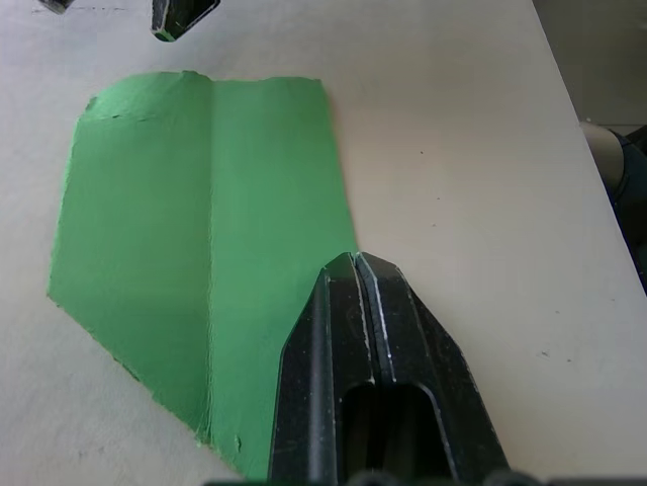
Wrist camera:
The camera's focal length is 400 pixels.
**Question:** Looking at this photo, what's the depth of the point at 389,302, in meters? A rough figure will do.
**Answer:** The point at 389,302 sits about 0.07 m away.

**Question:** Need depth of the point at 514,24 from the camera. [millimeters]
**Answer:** Roughly 166 mm.

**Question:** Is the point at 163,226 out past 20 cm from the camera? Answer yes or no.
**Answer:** no

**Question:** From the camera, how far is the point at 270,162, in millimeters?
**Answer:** It's roughly 115 mm from the lens.

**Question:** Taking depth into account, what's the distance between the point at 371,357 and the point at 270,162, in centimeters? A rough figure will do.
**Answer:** Roughly 7 cm in a straight line.

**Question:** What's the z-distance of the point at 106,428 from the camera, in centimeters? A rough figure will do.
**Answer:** Maybe 9 cm.

